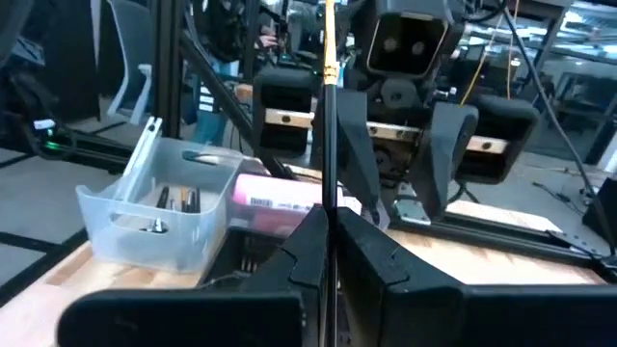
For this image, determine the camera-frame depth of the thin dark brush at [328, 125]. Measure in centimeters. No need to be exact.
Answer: About 11 cm.
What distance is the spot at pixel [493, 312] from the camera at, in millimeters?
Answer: About 33 mm.
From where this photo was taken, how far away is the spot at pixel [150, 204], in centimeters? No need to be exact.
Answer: About 44 cm.
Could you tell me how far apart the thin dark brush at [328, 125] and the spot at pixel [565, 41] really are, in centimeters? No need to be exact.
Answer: About 564 cm.
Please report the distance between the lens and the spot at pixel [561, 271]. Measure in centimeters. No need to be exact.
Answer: About 48 cm.
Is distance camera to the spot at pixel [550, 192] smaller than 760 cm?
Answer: Yes.
